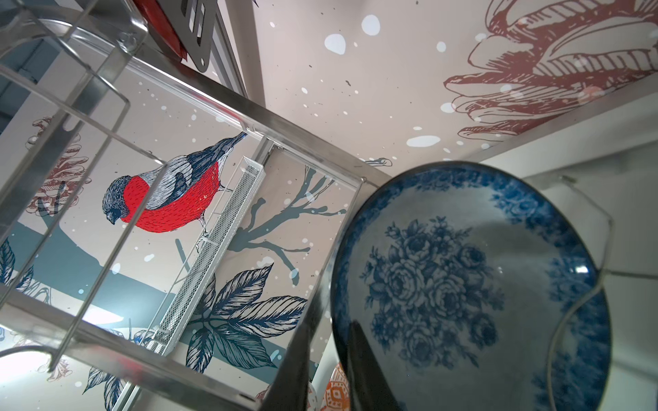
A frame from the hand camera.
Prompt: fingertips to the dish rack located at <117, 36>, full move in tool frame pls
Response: 13.3 cm to the left, 11.0 cm up, 11.7 cm forward

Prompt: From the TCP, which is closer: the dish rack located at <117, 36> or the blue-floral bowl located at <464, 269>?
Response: the blue-floral bowl

